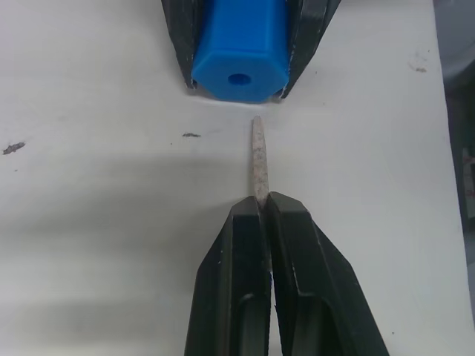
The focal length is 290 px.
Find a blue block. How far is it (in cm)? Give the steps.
Location: (241, 58)
Opposite edges: (197, 51), (287, 51)
Apparent size = 287 - 197 = 90 px
Actual size ~ 2.8 cm
Distance = focal length * actual size / apparent size = 290 * 2.8 / 90 = 9.0 cm
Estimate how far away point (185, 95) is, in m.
0.110
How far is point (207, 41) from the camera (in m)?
0.086
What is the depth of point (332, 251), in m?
0.068
